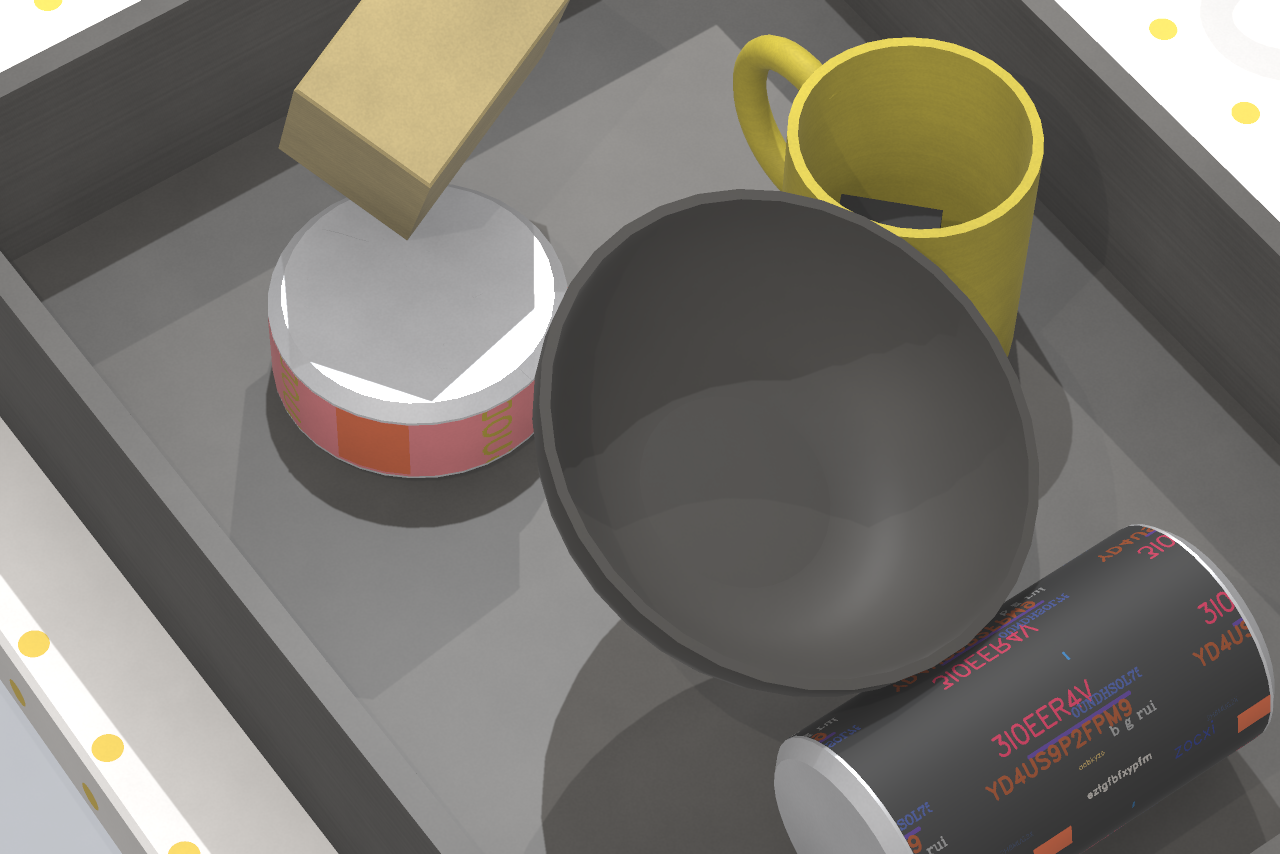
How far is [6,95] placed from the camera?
1147 mm

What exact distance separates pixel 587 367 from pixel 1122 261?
19.7 cm

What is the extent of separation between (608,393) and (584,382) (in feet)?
0.035

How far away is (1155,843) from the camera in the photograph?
1100mm

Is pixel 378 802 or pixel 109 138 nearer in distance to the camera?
pixel 378 802

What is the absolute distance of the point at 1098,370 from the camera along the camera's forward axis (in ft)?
3.902

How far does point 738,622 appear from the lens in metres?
1.082

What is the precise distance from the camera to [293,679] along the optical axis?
1.048m

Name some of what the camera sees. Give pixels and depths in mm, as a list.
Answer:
- bowl (784, 444): 1109 mm

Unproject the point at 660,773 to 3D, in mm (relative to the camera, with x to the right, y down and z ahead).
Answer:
(6, 94, 1109)

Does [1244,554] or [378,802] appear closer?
[378,802]

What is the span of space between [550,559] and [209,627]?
106 mm

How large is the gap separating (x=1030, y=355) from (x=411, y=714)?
21.5 cm

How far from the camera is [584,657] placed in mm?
1130

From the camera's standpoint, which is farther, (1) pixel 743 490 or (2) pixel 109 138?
(2) pixel 109 138

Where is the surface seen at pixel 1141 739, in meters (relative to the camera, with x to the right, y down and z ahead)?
(0.129, 0.080, 1.056)

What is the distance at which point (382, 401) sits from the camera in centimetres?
113.5

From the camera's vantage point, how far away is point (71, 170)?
119.0 cm
